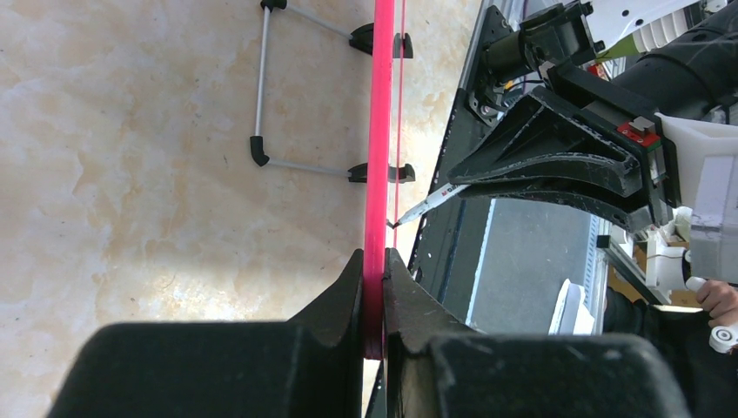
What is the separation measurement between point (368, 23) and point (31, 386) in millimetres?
421

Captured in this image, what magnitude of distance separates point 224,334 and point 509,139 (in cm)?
25.1

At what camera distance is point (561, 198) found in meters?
0.236

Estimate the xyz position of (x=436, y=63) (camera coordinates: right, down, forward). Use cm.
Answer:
(8.1, -19.3, 49.8)

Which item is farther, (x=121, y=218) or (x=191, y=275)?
(x=191, y=275)

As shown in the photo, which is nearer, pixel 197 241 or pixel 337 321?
pixel 337 321

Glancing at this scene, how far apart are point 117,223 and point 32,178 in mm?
51

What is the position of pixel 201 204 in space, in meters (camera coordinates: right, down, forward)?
(-0.135, -0.004, 0.292)

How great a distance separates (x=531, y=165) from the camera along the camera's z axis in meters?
0.230

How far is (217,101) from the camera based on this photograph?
1.001 feet

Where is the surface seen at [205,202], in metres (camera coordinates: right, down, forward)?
(-0.133, -0.005, 0.294)

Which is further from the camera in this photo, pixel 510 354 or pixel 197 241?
pixel 197 241

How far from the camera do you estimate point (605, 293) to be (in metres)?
0.821

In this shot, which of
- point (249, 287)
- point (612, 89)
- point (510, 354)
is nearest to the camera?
point (510, 354)

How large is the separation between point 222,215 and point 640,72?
30.0 cm

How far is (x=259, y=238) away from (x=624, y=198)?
0.867ft

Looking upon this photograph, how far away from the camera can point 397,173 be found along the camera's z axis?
39.8 centimetres

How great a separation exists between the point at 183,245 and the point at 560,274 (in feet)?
2.084

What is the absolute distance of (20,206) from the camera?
22.4 centimetres

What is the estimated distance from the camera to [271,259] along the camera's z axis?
326 millimetres

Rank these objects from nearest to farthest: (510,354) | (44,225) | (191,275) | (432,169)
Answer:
(510,354) < (44,225) < (191,275) < (432,169)

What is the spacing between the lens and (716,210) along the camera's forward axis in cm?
14.4

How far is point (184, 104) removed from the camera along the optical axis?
0.288m
